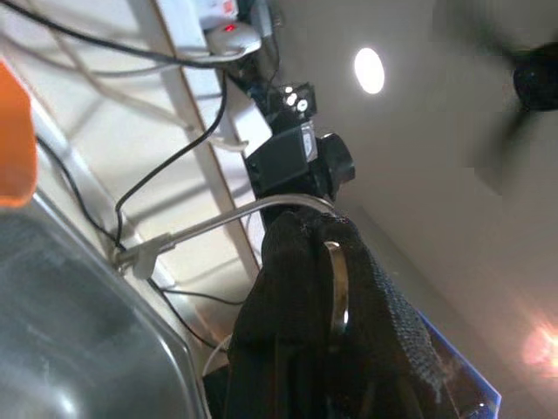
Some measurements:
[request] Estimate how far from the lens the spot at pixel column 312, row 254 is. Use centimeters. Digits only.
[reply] 7.6
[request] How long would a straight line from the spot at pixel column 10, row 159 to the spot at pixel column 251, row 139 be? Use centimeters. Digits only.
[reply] 27.9
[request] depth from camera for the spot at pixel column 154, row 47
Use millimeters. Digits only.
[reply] 401
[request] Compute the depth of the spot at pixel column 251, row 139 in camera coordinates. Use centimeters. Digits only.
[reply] 48.1
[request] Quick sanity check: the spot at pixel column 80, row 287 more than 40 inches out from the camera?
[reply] no
